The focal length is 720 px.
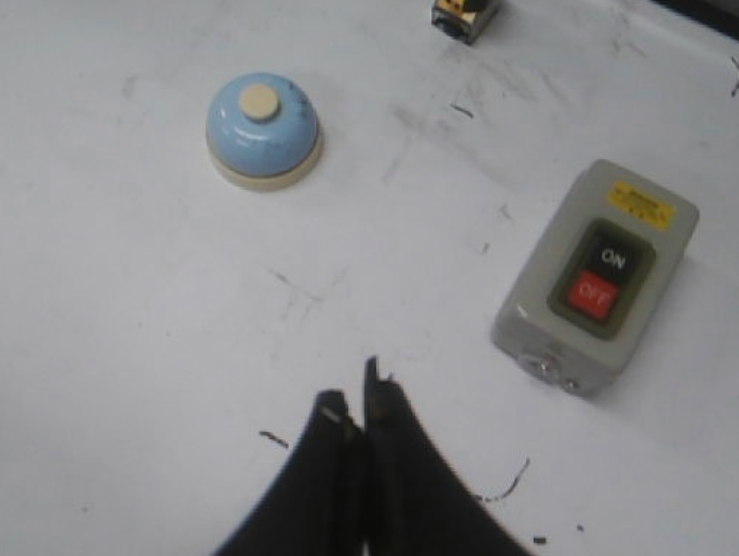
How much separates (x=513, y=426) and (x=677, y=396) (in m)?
0.083

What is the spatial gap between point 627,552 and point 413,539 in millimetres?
303

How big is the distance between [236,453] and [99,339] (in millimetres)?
89

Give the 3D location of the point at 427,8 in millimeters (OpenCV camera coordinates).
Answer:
(35, -164, 433)

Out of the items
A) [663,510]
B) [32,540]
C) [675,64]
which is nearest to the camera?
[32,540]

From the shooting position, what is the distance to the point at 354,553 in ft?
0.279

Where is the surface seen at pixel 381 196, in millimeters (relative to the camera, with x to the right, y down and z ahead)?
(6, -45, 390)

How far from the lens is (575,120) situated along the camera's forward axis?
412 millimetres

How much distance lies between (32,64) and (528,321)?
0.310 metres

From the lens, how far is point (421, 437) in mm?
96

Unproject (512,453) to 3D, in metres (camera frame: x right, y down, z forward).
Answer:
(0.068, 0.083, 0.349)

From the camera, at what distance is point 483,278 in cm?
37.7

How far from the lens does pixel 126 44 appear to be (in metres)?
0.412

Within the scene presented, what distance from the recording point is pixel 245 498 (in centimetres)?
33.5

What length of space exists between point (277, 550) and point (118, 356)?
0.303m

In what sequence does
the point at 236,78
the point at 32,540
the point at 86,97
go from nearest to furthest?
the point at 32,540
the point at 236,78
the point at 86,97

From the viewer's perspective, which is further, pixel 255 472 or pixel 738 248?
pixel 738 248

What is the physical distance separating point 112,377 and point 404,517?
300 millimetres

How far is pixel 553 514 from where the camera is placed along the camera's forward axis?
341 millimetres

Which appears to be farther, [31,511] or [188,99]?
[188,99]

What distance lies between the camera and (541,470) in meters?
0.347

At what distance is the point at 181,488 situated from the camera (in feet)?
1.096

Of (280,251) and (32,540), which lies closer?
(32,540)
